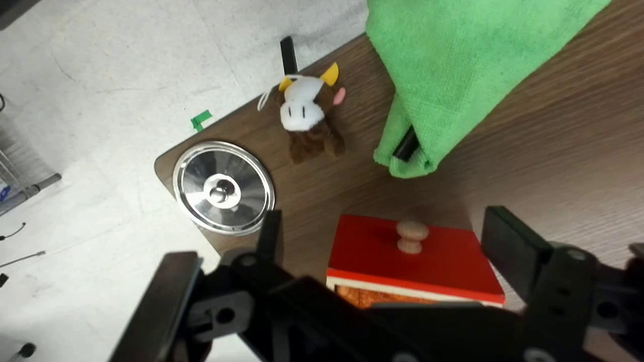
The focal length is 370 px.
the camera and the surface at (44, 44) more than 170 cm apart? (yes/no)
No
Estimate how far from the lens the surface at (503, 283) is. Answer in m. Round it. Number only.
0.33
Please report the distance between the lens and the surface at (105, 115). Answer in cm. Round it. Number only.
112
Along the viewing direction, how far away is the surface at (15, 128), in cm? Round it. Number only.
120
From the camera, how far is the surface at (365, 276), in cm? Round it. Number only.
25
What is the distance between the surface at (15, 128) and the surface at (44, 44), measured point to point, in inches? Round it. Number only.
13
